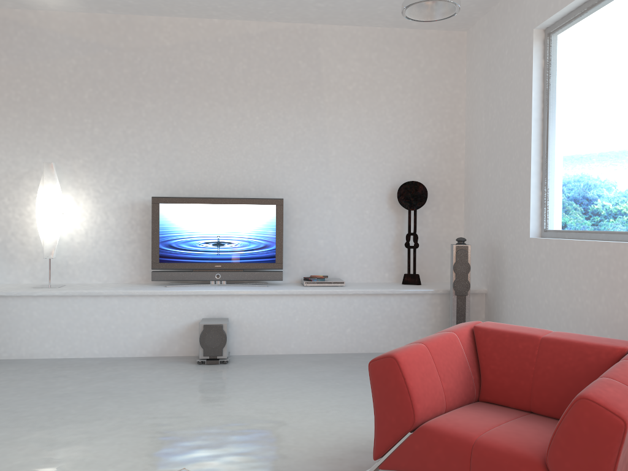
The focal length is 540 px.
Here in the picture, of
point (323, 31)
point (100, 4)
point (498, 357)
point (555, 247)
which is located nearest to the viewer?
point (498, 357)

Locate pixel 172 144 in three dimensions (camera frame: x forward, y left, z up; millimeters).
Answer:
(5839, 1524, 978)

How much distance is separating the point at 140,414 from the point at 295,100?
367 centimetres

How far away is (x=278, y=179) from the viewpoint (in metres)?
5.98

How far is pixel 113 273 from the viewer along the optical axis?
580cm

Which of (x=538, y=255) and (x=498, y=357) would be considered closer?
(x=498, y=357)

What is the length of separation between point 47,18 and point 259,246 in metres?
3.25

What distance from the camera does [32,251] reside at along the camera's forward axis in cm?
571

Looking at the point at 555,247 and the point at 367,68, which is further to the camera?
the point at 367,68

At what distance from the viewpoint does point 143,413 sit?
3716 mm

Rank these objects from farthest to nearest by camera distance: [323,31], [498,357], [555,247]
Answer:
1. [323,31]
2. [555,247]
3. [498,357]

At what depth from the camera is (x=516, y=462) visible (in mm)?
2166

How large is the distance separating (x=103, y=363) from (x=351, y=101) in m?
3.70

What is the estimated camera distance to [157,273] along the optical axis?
5615 millimetres

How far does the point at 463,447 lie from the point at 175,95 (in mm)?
4759

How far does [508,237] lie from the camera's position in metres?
5.14

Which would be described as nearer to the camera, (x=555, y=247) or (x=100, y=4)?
(x=555, y=247)

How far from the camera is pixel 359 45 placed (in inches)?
238

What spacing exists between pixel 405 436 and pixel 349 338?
2.93 metres

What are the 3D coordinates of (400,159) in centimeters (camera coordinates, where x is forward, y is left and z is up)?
(612, -98, 86)

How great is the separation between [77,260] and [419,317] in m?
3.64

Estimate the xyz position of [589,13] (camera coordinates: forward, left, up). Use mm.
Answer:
(4116, -2086, 1678)

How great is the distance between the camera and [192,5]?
18.1 ft
